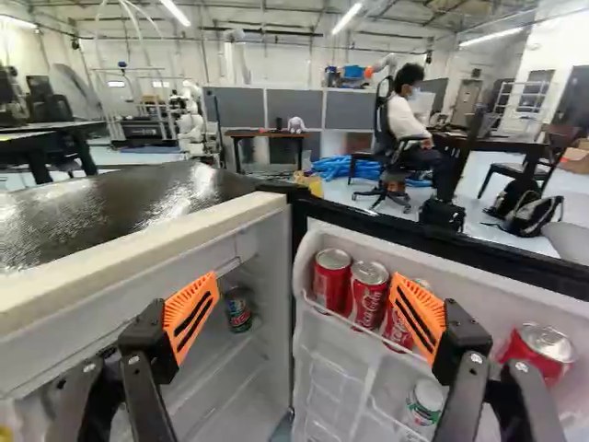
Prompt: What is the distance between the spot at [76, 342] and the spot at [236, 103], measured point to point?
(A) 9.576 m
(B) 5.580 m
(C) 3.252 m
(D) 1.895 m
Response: C

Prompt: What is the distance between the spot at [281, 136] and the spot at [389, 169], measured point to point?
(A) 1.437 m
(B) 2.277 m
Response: A

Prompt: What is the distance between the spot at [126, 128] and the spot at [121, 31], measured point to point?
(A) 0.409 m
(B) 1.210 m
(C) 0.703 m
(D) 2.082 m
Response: D

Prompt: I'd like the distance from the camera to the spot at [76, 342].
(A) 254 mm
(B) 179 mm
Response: A

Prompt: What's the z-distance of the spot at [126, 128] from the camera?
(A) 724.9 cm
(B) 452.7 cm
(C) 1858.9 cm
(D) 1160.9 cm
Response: B

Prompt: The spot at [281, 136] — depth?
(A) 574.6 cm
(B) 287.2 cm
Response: B

